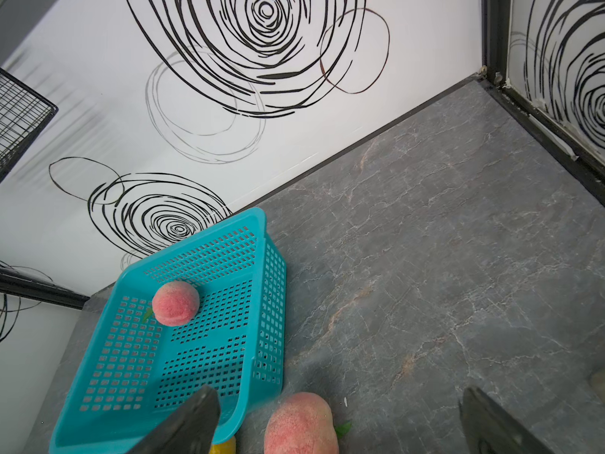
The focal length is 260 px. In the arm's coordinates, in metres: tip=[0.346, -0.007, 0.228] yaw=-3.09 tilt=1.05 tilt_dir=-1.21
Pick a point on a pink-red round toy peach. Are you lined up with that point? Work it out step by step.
Pink-red round toy peach: pixel (300, 431)
Going straight down, the gripper lands at: (444, 378)
Gap right in the image: about -0.132 m
Gap up in the image: about -0.044 m
Image right, in the arm's axes = (cos(yaw), sin(yaw)) = (cos(-3.09), sin(-3.09)) = (-0.999, -0.052)
Image up, in the arm's axes = (-sin(yaw), cos(yaw)) = (0.052, -0.999)
Move = gap right * image right + gap up * image up = -0.132 * (-0.999, -0.052) + (-0.044) * (0.052, -0.999) = (0.130, 0.051) m
Target = tip + move = (0.346, -0.007) + (0.130, 0.051) = (0.476, 0.044) m
Length of the move = sqrt(0.130^2 + 0.051^2) = 0.140 m
Lined up (within 0.02 m)? 0.140 >= 0.02, so no
